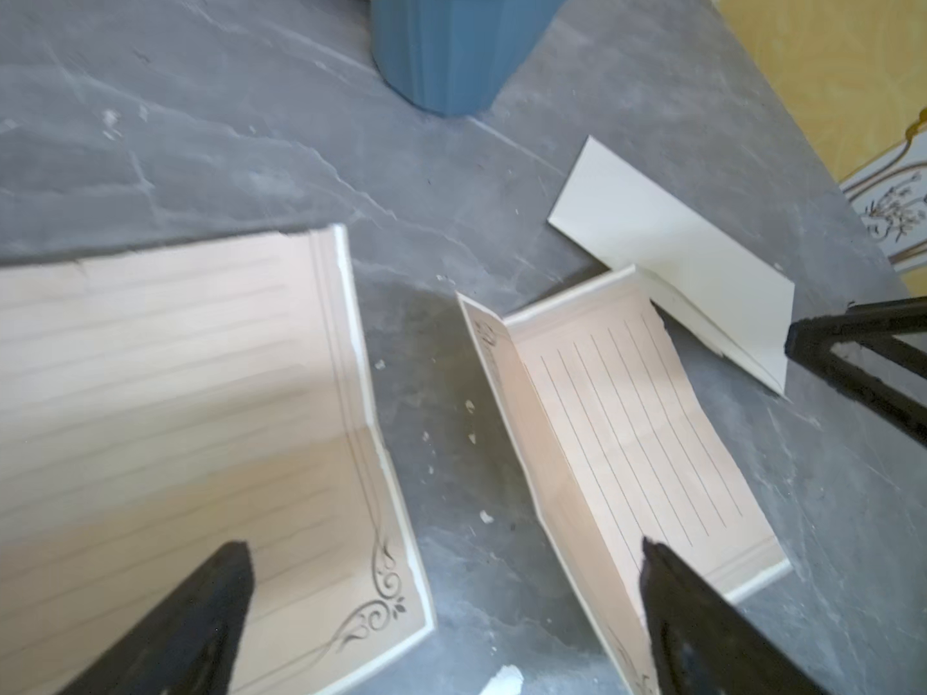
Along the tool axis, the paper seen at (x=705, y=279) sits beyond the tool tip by two hundred sixty-seven millimetres.
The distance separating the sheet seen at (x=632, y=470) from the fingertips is two hundred six millimetres.
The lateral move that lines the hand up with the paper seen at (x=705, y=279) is two hundred twenty millimetres to the right.
